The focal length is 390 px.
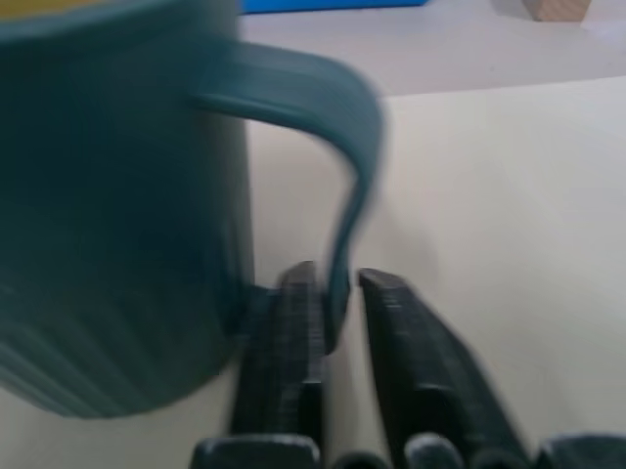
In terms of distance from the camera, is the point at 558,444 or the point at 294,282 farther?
the point at 294,282

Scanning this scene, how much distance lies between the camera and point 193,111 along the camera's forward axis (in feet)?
0.20

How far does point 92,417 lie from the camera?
100 mm

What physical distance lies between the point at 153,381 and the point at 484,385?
0.236 ft

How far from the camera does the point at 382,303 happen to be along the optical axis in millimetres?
77

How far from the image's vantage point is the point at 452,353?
6.7 cm

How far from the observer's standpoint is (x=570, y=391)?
0.349 ft

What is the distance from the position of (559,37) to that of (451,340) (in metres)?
0.31

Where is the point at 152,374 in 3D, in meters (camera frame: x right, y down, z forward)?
(-0.036, 0.032, 0.088)

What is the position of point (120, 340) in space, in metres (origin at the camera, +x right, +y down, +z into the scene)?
(-0.038, 0.022, 0.078)

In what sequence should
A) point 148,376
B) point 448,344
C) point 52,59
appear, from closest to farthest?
1. point 52,59
2. point 448,344
3. point 148,376

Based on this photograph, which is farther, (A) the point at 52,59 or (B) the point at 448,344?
(B) the point at 448,344

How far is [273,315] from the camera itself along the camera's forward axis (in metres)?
0.07

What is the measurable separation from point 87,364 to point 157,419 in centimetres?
3.0

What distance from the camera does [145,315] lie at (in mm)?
77

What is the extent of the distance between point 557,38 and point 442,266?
254 mm

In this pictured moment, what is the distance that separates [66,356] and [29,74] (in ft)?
0.18

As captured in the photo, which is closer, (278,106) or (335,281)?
(278,106)

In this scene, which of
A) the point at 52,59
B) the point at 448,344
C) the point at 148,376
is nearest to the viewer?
the point at 52,59

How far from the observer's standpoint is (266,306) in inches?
2.97

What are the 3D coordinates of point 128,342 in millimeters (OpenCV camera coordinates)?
(-37, 22, 79)

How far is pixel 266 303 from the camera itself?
76 millimetres
